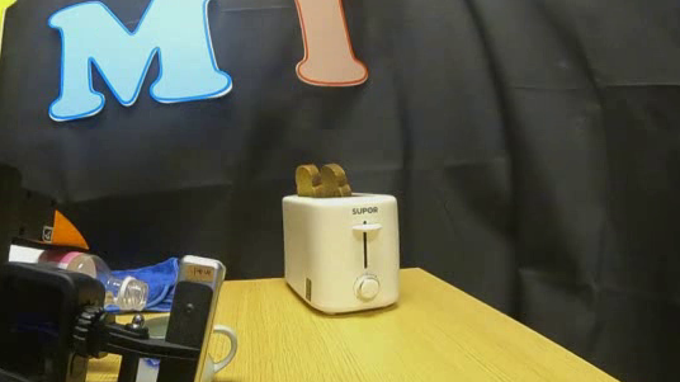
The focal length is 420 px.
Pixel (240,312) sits 20.4 in from the camera.
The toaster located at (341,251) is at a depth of 19.8 in.
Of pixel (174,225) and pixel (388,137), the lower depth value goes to pixel (174,225).
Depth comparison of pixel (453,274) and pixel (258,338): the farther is pixel (453,274).
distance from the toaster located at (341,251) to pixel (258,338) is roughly 6.2 in
